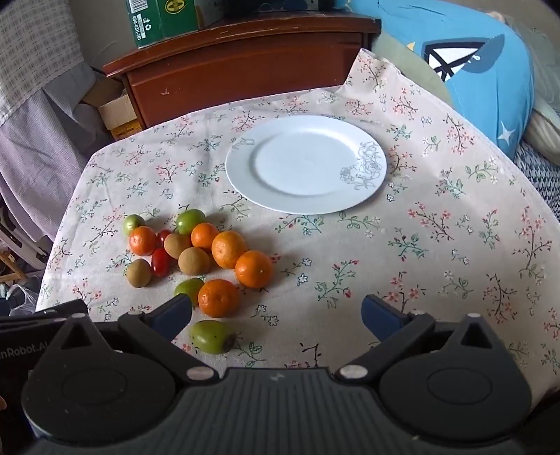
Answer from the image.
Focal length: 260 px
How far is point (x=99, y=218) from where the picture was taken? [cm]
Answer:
31.4
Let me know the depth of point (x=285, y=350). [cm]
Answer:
19.2
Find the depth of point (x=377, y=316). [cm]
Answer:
11.2
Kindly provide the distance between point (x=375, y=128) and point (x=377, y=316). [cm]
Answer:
34.1
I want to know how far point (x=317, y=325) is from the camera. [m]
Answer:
0.203
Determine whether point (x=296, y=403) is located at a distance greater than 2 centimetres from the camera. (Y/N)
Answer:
Y
